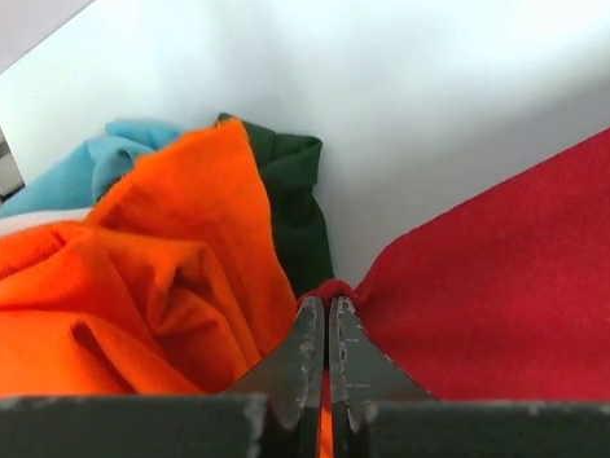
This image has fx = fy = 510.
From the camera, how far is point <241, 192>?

0.16 metres

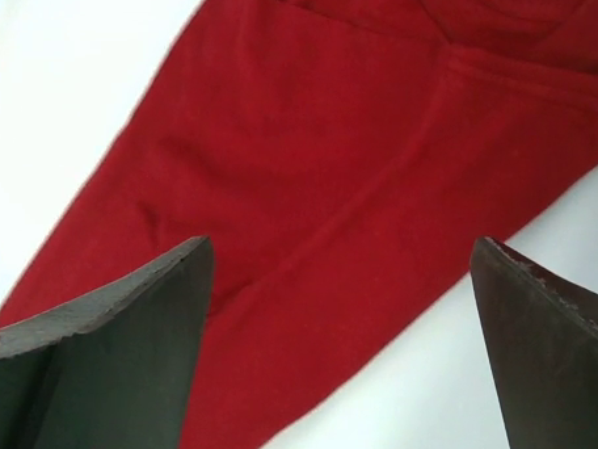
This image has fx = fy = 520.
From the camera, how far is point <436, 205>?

0.28 metres

